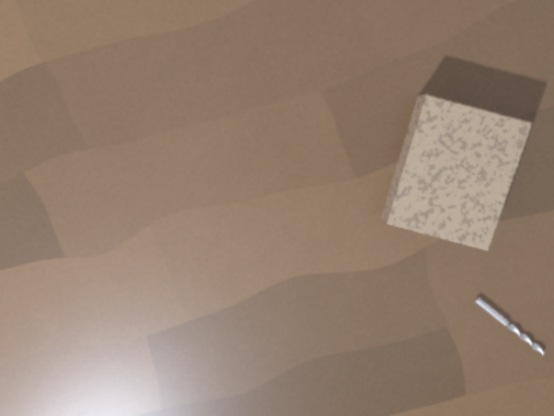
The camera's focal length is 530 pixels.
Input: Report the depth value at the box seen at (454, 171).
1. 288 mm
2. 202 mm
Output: 1
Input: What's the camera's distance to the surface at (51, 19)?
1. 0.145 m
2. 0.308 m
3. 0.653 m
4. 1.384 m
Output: 2
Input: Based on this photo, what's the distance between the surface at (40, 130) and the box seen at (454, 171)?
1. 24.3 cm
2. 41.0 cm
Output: 1
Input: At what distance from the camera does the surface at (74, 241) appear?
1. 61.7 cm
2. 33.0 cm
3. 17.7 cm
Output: 2
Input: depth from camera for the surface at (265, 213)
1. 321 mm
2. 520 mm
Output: 1
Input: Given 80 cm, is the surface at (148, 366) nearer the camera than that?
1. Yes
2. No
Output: 1
